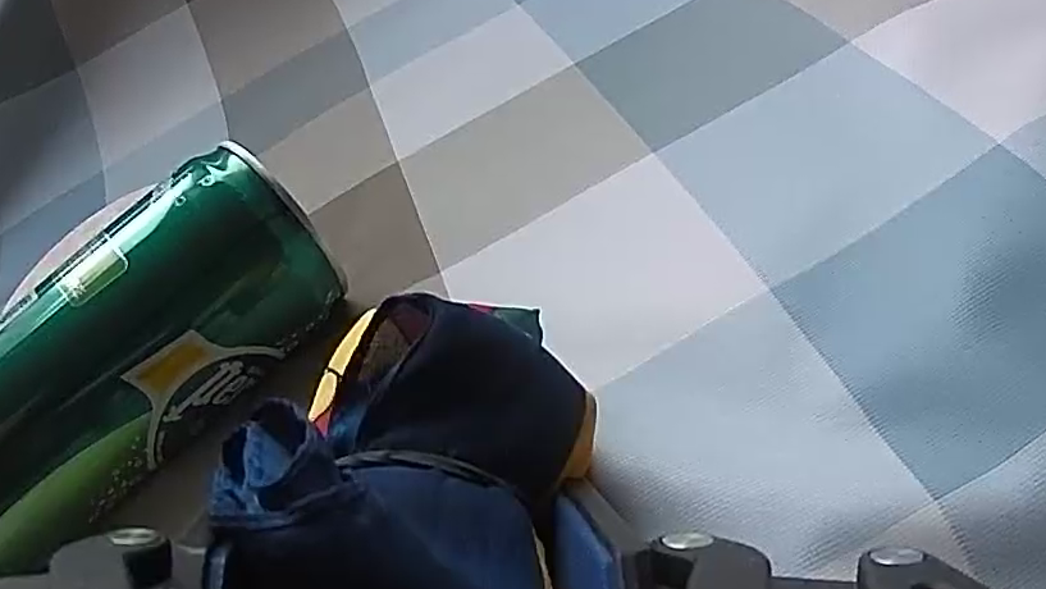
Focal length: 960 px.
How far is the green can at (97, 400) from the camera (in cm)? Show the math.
Real size ≈ 5.2 cm
Edges: (15, 308), (156, 467)
Size in the image = √((156 - 15)² + (467 - 308)²) = 213 px
Distance = focal length × real size / size in the image = 960 × 5.2 / 213 = 23.4 cm
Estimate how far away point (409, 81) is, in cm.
33.4
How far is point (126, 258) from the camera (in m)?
0.221
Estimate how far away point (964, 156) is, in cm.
18.0
